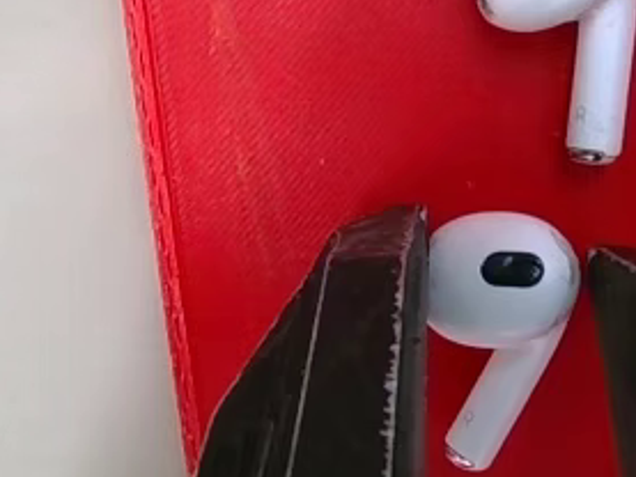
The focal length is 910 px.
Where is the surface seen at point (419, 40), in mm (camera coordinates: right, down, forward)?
(11, -22, 100)

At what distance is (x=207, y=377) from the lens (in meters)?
0.110

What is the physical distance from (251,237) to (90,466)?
0.116ft

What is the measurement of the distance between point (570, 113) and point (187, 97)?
4.2 cm

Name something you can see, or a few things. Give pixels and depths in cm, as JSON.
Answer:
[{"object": "earbuds", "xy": [503, 287], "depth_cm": 9.4}]

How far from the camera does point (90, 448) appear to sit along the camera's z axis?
114 mm

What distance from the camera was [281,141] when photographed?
103mm

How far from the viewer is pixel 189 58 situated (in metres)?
0.101

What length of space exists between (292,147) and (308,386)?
0.042 meters

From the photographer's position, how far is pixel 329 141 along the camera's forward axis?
0.103 m

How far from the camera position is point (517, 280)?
9.4cm

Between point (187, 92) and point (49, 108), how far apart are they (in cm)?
1.6

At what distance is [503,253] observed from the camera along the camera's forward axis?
95 millimetres

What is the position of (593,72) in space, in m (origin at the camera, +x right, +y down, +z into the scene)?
(0.030, -0.018, 0.096)

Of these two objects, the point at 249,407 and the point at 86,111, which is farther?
the point at 86,111

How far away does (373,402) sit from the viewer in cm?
6.5

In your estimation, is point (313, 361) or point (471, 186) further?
point (471, 186)

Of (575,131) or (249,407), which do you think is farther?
(575,131)
